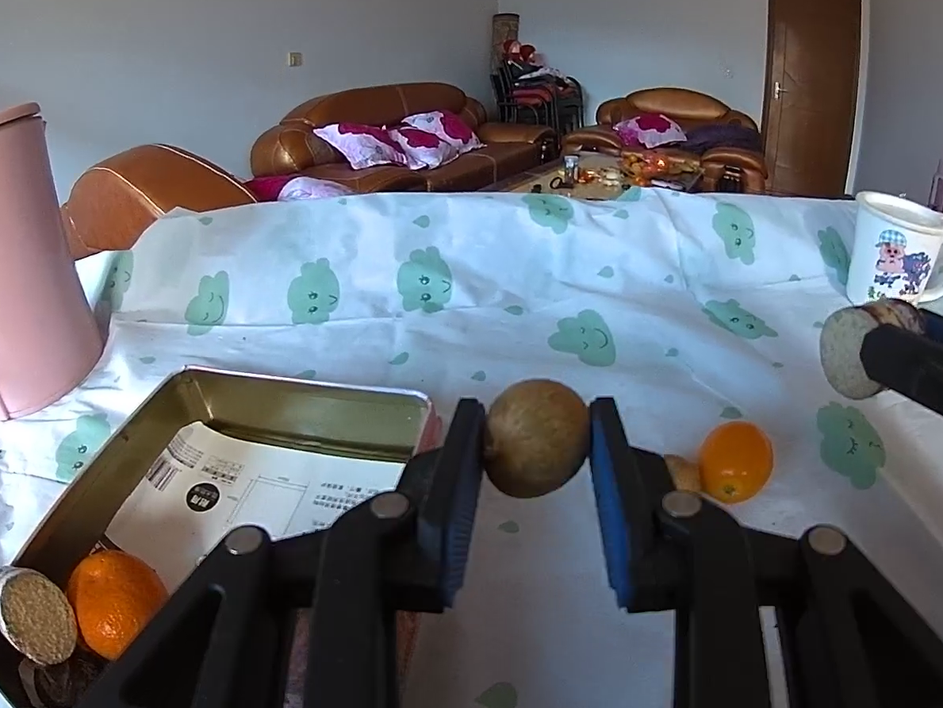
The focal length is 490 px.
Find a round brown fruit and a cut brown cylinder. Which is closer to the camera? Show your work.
Round brown fruit: pixel (535, 438), depth ≈ 10.3 cm
Cut brown cylinder: pixel (851, 350), depth ≈ 13.6 cm
Depths: 10.3 < 13.6
Closer to the camera: round brown fruit
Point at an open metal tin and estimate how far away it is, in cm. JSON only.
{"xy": [297, 394], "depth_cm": 20.4}
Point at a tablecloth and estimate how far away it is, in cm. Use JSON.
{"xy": [469, 320], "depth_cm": 34.5}
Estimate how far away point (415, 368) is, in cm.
29.0
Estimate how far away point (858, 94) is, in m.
3.390
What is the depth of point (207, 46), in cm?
184.7
